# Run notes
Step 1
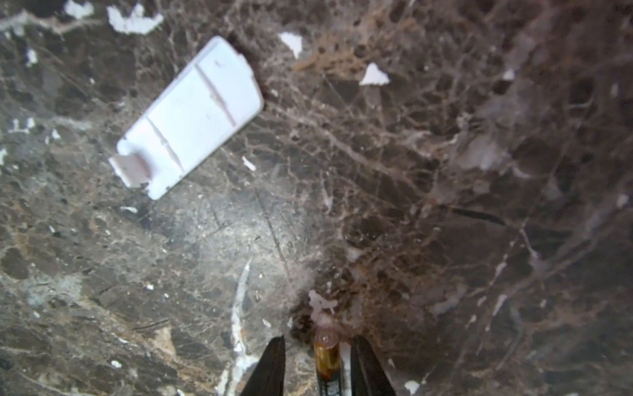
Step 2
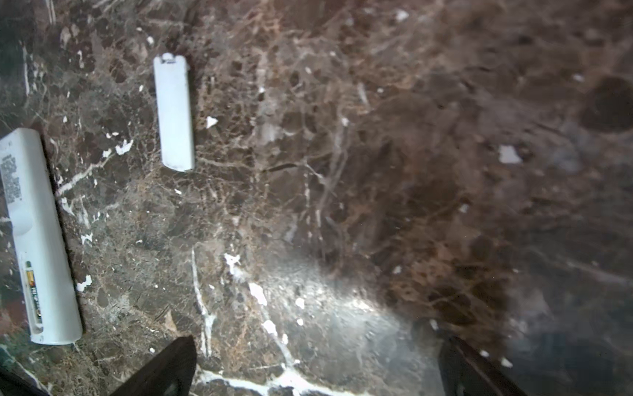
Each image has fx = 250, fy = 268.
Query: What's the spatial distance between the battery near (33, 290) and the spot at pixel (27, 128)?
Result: 0.135 meters
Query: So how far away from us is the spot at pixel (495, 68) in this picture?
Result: 0.095 meters
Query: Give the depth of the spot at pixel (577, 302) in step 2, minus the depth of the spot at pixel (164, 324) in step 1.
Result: -0.024 meters
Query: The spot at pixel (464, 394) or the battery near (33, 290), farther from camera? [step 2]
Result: The battery near (33, 290)
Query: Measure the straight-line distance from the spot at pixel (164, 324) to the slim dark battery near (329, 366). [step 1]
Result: 0.079 meters
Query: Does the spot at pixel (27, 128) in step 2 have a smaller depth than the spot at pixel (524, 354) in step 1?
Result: No
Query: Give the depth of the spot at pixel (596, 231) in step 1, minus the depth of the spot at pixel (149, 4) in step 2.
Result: -0.084 meters
